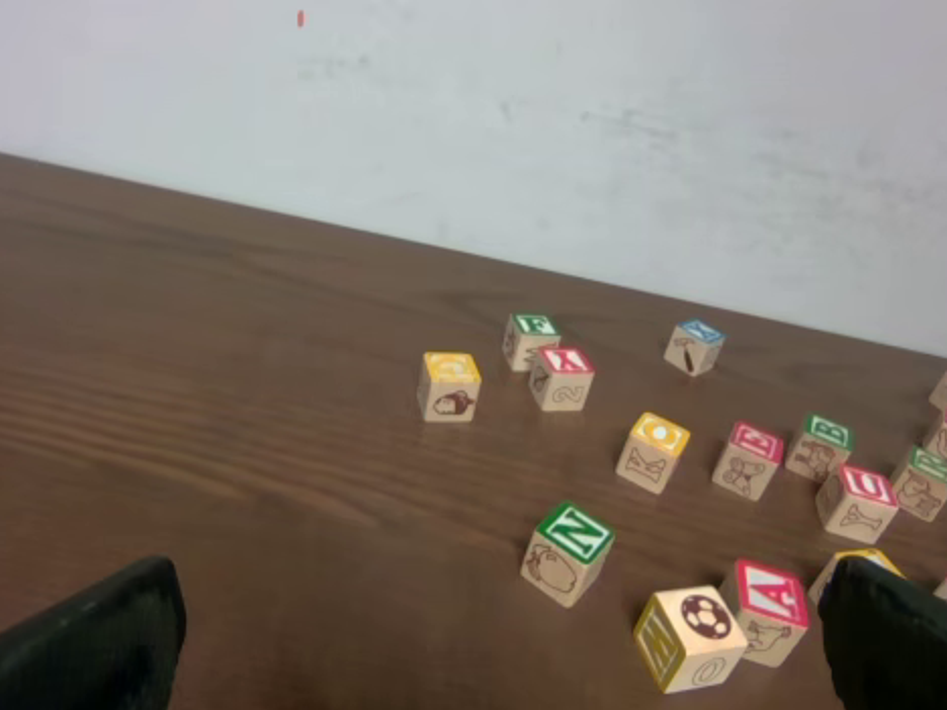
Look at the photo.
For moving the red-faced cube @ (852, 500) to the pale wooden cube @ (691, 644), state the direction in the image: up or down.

down

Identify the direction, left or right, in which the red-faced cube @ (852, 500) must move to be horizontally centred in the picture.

left

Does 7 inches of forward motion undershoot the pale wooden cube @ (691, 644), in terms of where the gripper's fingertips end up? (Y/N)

N

